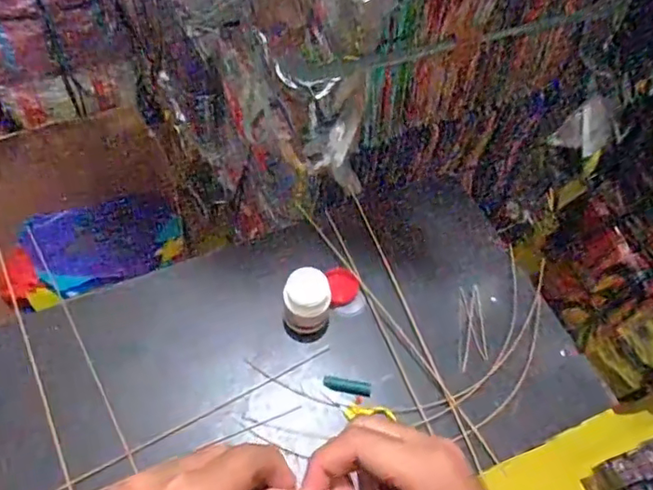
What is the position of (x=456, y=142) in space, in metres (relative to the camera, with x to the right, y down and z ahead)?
(0.240, -0.190, 1.043)

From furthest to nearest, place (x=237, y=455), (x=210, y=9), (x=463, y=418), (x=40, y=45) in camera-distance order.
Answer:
(x=40, y=45) → (x=210, y=9) → (x=463, y=418) → (x=237, y=455)

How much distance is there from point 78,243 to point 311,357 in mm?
880

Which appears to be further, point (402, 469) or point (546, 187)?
point (546, 187)

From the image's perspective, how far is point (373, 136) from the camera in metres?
0.920

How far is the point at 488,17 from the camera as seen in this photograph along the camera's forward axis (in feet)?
2.793

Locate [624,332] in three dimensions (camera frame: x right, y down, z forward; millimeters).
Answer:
(703, 206, 1352)

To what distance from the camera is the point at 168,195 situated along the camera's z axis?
1453mm

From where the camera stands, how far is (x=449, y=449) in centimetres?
30.5

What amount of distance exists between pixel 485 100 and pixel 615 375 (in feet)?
2.827

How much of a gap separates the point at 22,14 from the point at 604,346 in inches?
65.27

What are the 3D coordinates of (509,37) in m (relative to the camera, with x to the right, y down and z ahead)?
(0.293, -0.333, 0.914)

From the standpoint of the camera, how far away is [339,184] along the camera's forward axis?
899mm

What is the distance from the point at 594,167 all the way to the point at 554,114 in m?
0.259

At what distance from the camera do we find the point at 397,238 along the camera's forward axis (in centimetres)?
82.8

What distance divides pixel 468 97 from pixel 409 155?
13.9 cm

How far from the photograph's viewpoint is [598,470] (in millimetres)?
1297

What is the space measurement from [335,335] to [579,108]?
2.380 ft

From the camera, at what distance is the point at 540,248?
1.536m

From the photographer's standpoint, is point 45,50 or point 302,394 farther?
point 45,50

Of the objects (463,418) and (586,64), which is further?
(586,64)

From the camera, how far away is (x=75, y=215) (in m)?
1.351

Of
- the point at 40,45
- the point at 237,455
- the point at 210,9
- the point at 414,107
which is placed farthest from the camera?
the point at 40,45
